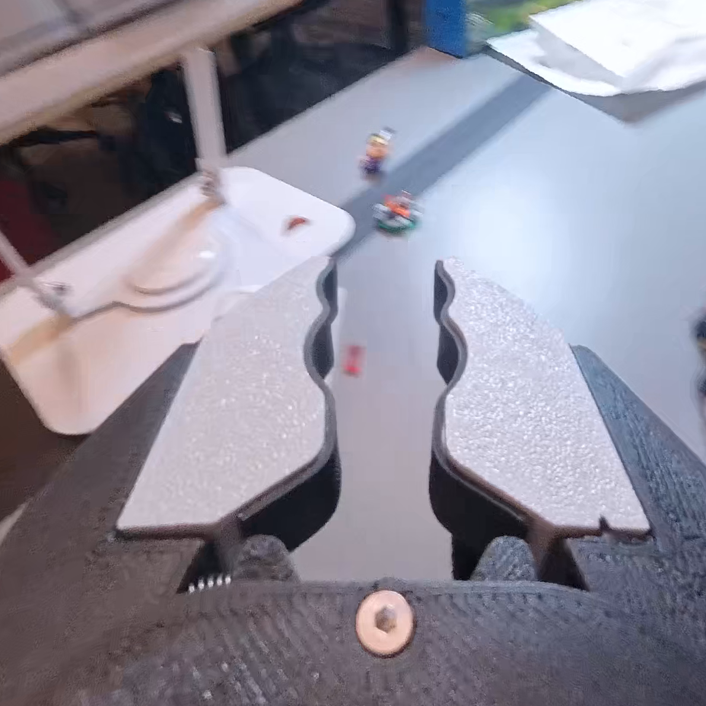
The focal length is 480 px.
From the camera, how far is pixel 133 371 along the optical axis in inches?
11.65

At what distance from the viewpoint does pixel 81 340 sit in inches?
12.56

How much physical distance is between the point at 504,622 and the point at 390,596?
0.040ft

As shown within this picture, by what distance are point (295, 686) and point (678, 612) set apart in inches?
1.69

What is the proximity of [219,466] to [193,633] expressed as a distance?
0.94 inches

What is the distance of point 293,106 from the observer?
6.568 feet

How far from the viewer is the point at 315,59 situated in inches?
86.93

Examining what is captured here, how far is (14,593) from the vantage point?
0.062m

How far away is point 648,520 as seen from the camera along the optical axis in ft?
0.212

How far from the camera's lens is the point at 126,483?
73 mm

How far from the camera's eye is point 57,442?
28.0 centimetres

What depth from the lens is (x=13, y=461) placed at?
0.914 feet

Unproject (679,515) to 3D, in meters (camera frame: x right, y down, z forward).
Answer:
(0.044, 0.021, 0.065)

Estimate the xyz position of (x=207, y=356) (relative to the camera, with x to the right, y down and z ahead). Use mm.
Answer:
(-27, -1, 94)

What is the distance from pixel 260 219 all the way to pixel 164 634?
1.122 ft

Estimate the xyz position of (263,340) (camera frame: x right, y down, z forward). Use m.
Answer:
(-0.018, -0.004, 0.097)
